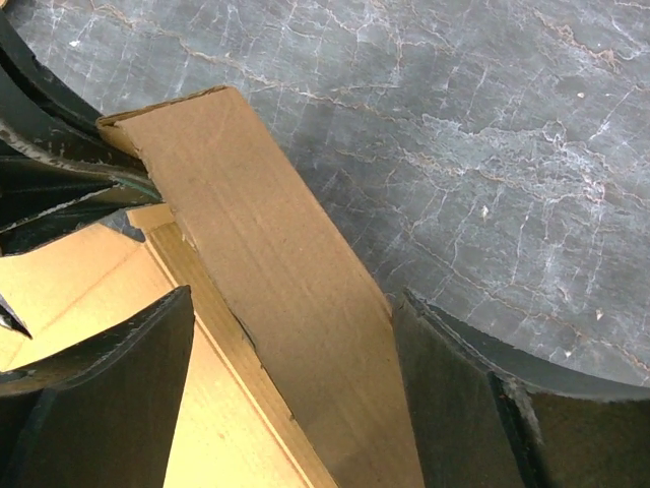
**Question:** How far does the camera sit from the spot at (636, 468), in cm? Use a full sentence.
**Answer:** As far as I can tell, the spot at (636, 468) is 5 centimeters from the camera.

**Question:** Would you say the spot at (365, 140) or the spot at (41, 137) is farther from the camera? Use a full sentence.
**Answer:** Seen from the camera, of the spot at (365, 140) and the spot at (41, 137) the further one is the spot at (365, 140).

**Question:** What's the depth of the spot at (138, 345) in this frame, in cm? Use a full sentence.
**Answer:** The spot at (138, 345) is at a depth of 9 centimeters.

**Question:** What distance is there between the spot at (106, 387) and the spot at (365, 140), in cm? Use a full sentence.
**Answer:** The spot at (106, 387) and the spot at (365, 140) are 19 centimeters apart.

